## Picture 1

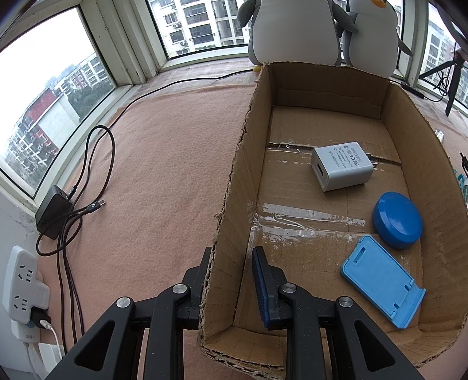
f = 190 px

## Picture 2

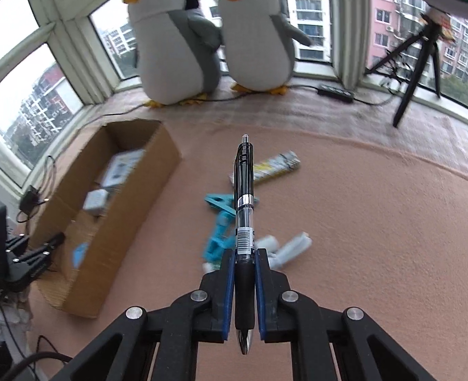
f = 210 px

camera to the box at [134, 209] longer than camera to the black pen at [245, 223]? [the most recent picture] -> Yes
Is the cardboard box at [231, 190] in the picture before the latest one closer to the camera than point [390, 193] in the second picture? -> Yes
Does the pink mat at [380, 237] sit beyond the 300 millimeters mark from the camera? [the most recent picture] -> No
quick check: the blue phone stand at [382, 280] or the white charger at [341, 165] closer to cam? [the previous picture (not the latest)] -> blue phone stand
